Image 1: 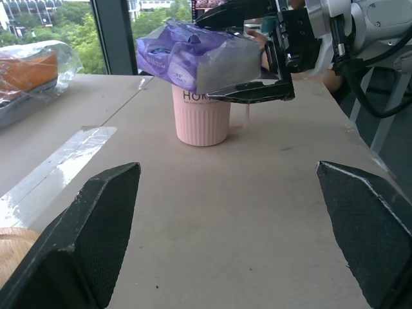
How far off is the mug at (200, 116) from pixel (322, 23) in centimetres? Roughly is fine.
17

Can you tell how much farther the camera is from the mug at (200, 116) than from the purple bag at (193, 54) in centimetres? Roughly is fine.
10

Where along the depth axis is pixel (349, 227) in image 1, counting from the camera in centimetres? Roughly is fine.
8

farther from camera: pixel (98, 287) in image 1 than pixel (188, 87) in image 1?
Nope

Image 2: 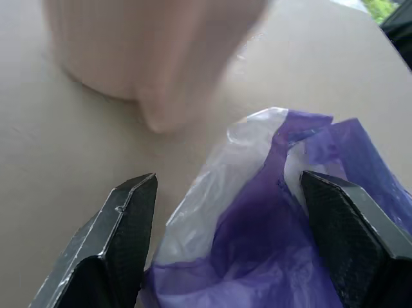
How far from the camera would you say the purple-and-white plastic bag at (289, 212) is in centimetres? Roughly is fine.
10

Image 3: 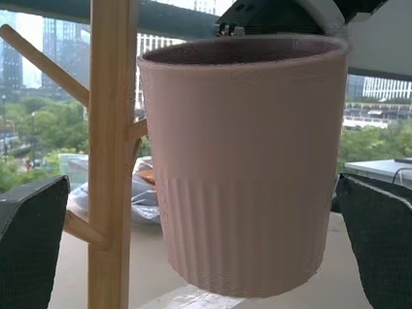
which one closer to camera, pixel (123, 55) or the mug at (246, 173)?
mug at (246, 173)

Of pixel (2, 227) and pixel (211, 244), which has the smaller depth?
pixel (2, 227)

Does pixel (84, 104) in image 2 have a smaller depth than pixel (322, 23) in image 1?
Yep

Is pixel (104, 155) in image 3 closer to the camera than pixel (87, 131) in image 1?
Yep

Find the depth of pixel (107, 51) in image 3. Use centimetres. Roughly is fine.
18

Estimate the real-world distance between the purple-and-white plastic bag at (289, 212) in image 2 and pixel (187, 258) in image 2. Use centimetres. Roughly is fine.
5

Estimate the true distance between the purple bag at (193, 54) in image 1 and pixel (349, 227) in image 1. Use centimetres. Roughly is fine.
20

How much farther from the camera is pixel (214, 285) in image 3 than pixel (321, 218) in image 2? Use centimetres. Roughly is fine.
5

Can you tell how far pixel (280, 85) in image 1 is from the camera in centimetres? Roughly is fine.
25

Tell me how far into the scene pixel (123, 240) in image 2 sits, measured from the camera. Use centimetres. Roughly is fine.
7

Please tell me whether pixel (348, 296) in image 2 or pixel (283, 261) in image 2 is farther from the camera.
pixel (283, 261) in image 2

